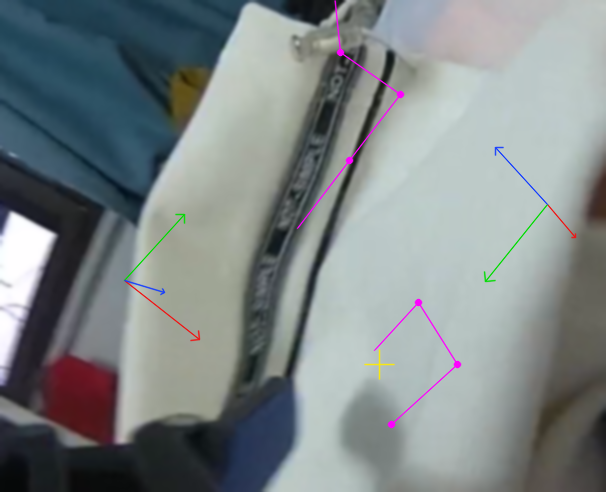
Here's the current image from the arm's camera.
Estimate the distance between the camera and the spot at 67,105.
4.5 ft.
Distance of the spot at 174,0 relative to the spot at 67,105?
1.1 ft.
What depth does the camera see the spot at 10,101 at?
4.4 ft.
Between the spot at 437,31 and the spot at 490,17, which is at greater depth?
The spot at 437,31.
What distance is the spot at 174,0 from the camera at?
4.6 ft.
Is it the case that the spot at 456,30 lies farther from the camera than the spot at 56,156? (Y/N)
N.
